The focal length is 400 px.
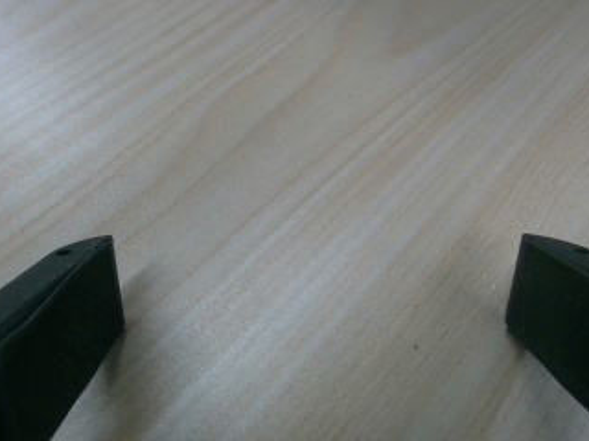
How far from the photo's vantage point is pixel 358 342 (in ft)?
0.358

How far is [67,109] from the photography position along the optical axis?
0.140 m

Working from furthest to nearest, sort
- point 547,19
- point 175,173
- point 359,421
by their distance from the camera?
point 547,19, point 175,173, point 359,421

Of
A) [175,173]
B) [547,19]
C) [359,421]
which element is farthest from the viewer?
[547,19]

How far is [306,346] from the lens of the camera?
10.8cm

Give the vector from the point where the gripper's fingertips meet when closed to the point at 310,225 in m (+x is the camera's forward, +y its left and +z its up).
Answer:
(0.012, 0.001, 0.006)

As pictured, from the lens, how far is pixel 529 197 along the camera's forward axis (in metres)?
0.133

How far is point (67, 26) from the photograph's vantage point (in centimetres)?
15.9

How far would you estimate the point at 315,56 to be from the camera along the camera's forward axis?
0.521 feet

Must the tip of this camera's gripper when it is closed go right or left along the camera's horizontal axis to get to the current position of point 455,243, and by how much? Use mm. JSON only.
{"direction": "right", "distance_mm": 44}

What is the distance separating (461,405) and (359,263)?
0.045 meters

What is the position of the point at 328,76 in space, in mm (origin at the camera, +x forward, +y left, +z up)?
(154, -13, 56)

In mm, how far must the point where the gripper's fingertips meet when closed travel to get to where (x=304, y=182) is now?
28

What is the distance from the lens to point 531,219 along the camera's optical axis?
0.129 metres

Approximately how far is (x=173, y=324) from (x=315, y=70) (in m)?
0.107

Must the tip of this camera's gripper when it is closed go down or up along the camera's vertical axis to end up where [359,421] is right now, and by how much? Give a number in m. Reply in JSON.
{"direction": "down", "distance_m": 0.043}

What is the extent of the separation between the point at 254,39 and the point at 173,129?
54 millimetres

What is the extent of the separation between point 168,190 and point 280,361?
0.210 feet

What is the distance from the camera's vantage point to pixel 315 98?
14.9 cm

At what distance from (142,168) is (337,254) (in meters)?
0.070

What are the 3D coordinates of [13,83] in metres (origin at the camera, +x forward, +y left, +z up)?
(0.143, 0.103, 0.051)

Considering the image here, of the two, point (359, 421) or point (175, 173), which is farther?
point (175, 173)

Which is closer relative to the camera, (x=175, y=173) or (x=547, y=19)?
(x=175, y=173)

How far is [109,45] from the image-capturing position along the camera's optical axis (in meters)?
0.156

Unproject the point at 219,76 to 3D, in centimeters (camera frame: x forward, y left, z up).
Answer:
(15.1, 2.8, 5.5)

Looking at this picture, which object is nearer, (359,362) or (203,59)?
(359,362)

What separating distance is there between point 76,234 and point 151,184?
2.7cm
